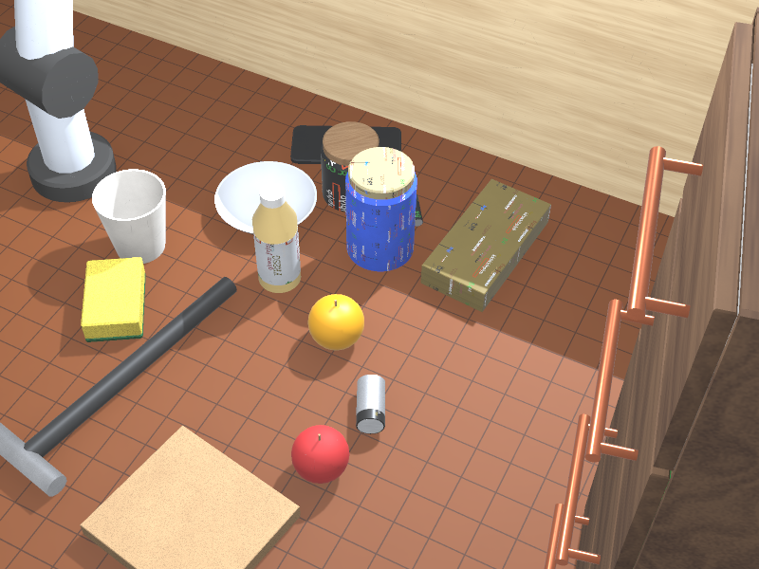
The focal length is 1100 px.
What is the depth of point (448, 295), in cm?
138.9
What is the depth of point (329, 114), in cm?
161.6
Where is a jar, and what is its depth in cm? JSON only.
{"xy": [380, 209], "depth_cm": 132.2}
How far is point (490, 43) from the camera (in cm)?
155.5
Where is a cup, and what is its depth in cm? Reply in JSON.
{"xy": [133, 202], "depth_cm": 142.8}
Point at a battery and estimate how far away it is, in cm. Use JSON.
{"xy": [370, 404], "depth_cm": 124.3}
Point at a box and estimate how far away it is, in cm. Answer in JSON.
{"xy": [191, 511], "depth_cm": 116.5}
